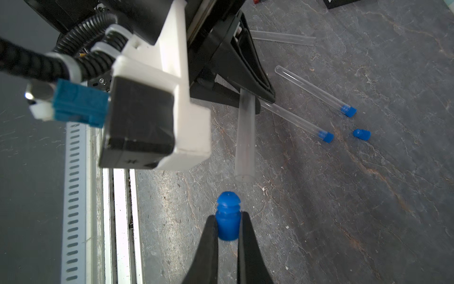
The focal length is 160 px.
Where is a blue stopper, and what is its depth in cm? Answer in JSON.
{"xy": [228, 216], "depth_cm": 9.2}
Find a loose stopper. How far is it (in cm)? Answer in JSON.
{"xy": [361, 134], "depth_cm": 27.8}
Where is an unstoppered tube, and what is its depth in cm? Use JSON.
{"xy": [282, 38], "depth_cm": 34.6}
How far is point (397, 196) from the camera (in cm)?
26.2
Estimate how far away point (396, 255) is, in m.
0.242
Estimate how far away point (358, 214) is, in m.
0.257
